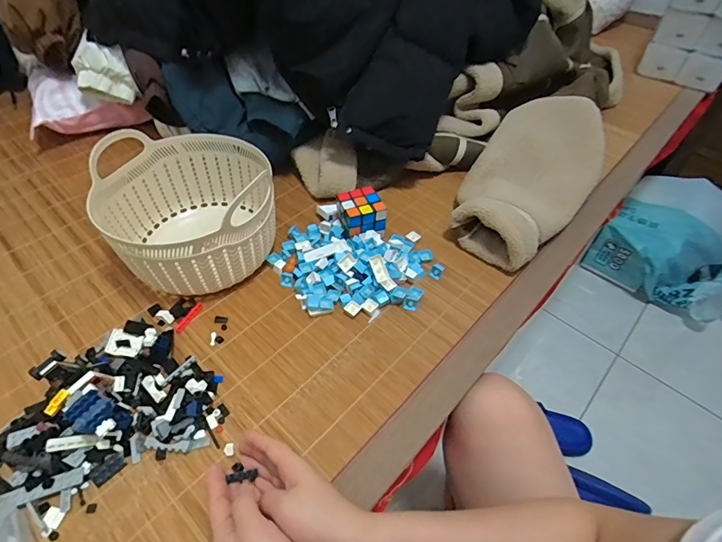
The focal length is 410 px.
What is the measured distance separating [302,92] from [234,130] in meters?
0.13

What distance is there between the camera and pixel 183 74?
65.7 centimetres

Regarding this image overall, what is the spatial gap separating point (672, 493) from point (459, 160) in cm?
79.3

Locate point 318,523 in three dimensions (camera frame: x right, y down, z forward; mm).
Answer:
(-33, 200, 329)

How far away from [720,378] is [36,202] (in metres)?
1.54

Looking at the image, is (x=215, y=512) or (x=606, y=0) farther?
(x=606, y=0)

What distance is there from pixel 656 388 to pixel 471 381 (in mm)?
810

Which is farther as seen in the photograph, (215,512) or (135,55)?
(135,55)

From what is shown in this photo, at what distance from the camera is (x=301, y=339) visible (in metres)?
0.53

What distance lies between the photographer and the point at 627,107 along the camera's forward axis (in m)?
0.94

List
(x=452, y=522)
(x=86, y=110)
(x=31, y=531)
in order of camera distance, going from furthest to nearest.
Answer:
(x=86, y=110), (x=31, y=531), (x=452, y=522)

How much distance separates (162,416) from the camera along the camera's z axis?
450 mm

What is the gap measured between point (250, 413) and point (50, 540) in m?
0.20

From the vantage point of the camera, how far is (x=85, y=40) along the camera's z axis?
72.5 centimetres

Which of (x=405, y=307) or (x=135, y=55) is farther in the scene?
(x=135, y=55)

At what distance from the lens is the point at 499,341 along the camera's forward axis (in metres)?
0.55

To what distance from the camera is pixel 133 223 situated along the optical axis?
609 mm

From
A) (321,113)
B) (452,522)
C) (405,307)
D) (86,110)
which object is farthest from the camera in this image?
(86,110)

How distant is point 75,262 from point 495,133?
706mm

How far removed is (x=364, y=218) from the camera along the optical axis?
2.020 feet

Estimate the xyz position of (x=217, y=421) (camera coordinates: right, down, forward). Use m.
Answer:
(-0.160, 0.167, 0.462)

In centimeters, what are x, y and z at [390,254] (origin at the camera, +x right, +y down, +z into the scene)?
(4.3, -2.4, 59.6)

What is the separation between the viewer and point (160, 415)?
0.45m
